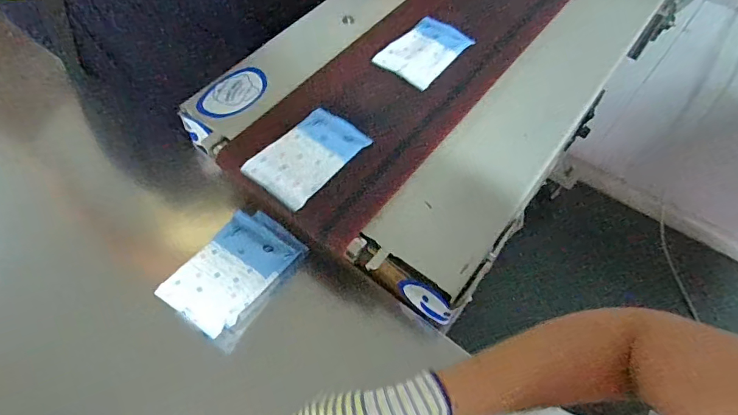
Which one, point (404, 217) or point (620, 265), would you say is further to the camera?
point (620, 265)

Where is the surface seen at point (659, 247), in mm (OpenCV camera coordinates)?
(858, 118, 1353)

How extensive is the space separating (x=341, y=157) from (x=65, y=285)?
723 mm

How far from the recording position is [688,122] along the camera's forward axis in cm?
128.7

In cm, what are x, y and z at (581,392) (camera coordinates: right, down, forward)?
(17.9, 15.6, 38.6)

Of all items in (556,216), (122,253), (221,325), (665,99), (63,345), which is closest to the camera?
(221,325)

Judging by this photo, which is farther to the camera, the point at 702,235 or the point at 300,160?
the point at 702,235

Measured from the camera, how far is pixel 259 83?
611 millimetres

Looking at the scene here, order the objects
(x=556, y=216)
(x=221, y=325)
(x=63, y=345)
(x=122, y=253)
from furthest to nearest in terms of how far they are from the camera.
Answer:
(x=556, y=216), (x=122, y=253), (x=63, y=345), (x=221, y=325)

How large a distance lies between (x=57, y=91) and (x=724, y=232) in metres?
1.911

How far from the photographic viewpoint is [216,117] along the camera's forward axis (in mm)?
587

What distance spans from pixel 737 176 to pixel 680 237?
1.259 ft

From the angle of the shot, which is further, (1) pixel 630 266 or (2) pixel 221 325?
(1) pixel 630 266

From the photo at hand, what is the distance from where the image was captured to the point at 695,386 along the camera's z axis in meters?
0.301

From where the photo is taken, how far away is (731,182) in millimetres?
1345

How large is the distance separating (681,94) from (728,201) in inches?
16.81

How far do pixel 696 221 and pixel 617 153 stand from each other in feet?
1.155

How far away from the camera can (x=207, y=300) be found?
19.46 inches

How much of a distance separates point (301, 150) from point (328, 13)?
0.913 ft

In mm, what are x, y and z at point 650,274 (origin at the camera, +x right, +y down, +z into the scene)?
(842, 199, 1368)

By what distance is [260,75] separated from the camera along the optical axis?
620 millimetres

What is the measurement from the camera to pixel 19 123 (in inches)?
35.78

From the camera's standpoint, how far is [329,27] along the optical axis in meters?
0.687
